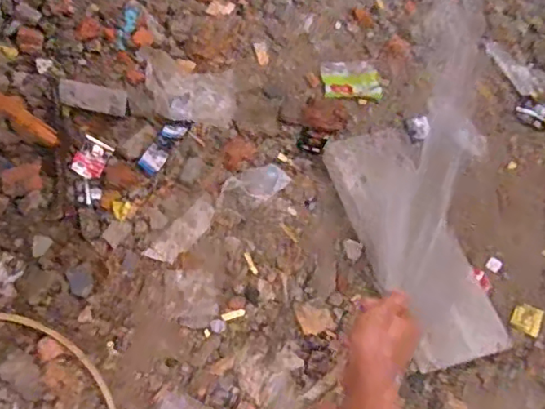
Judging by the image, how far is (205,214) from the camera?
1.47m

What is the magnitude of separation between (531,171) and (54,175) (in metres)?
1.30

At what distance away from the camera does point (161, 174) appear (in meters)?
1.50

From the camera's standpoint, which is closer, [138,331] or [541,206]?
[138,331]

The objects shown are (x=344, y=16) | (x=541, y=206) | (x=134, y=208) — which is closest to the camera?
(x=134, y=208)

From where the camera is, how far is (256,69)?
167.1cm

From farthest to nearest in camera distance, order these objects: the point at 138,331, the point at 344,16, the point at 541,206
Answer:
1. the point at 344,16
2. the point at 541,206
3. the point at 138,331

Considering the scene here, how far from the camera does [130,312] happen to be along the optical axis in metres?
1.32

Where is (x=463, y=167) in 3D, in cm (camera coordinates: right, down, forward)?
(49.7, -10.5, 162.7)

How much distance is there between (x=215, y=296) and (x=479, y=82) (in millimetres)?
1015

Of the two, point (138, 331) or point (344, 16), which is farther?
point (344, 16)

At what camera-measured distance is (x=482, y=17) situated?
1.88m

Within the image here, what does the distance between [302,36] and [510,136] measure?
652mm

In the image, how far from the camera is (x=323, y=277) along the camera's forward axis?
4.732ft

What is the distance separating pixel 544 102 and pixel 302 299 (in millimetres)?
932

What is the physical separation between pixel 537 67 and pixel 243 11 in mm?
884

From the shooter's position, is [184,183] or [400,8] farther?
[400,8]

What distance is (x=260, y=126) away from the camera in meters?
1.60

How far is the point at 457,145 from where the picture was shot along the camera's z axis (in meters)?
1.66

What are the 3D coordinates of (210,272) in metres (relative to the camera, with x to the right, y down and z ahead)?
(-0.165, 0.170, 1.404)

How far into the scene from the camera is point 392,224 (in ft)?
4.83

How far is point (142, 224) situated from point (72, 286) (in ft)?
0.79

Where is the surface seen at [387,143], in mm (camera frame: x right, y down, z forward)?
(291, -166, 1547)
